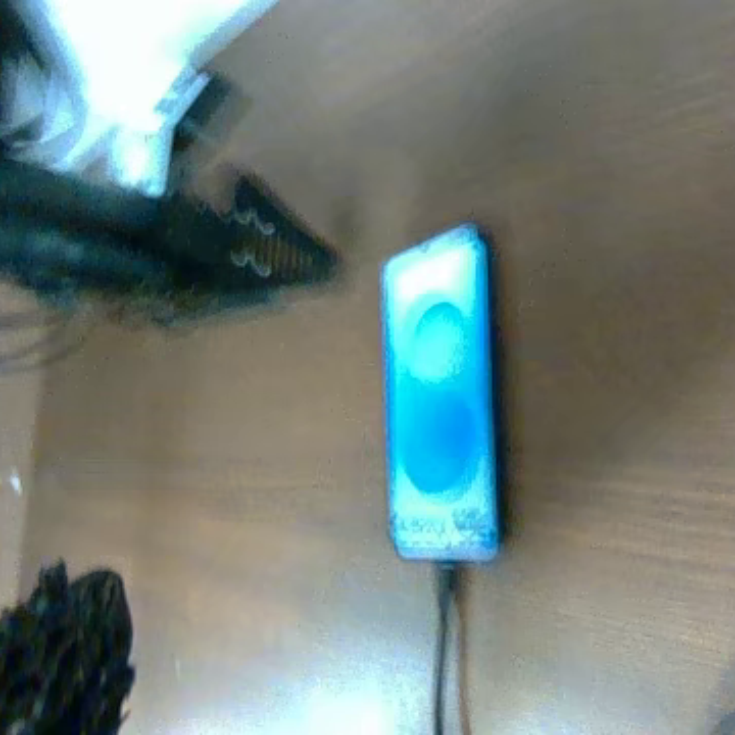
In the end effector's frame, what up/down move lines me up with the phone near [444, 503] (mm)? down: 124
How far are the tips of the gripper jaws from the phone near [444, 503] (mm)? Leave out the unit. 230
